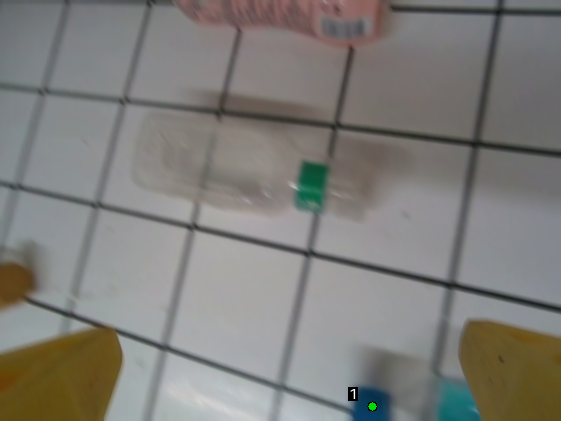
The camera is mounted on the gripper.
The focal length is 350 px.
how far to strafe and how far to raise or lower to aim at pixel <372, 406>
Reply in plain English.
Lining up the fingers on pixel <372, 406> means moving them 5.2 centimetres right and 11.8 centimetres down.
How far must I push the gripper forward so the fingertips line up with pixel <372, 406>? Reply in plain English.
In the pointing direction, the distance still to close between the jaws and pixel <372, 406> is 6.2 centimetres.
